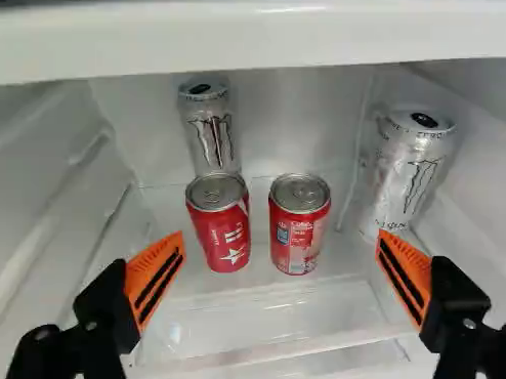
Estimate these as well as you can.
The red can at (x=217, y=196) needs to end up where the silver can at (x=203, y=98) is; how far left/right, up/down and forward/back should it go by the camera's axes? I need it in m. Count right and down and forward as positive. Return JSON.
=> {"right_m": -0.025, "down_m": -0.100, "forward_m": 0.039}
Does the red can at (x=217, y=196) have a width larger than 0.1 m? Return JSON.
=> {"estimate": false}
